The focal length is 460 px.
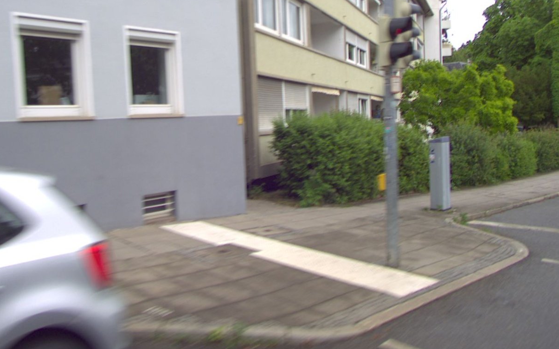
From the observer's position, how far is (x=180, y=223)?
26.6 feet

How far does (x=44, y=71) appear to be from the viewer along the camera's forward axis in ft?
35.8

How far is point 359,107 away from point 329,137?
12.4m

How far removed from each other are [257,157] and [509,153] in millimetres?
12439

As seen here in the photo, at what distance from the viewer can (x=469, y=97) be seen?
1014 inches

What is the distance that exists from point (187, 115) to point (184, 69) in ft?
2.69

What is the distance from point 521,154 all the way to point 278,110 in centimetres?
1271

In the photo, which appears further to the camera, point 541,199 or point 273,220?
point 541,199

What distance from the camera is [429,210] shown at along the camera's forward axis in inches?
449

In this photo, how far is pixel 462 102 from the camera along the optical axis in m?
26.1

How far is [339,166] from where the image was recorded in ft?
37.6

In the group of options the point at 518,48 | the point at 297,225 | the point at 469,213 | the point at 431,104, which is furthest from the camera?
the point at 518,48

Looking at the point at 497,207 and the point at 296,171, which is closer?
the point at 296,171

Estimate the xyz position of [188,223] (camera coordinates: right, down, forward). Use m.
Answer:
(-1.64, 0.85, 8.14)

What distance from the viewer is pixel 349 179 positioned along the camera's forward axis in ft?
39.5

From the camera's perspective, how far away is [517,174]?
2160 centimetres

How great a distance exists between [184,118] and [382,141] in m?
6.70

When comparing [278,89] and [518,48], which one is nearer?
[278,89]

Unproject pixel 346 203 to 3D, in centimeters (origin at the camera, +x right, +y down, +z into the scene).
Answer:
(161, 68, 1184)

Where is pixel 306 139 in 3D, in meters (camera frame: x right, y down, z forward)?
(0.62, -0.83, 11.40)

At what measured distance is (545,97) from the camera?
146ft

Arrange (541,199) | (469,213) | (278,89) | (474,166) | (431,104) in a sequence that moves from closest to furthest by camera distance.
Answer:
1. (469,213)
2. (278,89)
3. (541,199)
4. (474,166)
5. (431,104)

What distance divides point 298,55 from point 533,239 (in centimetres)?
897
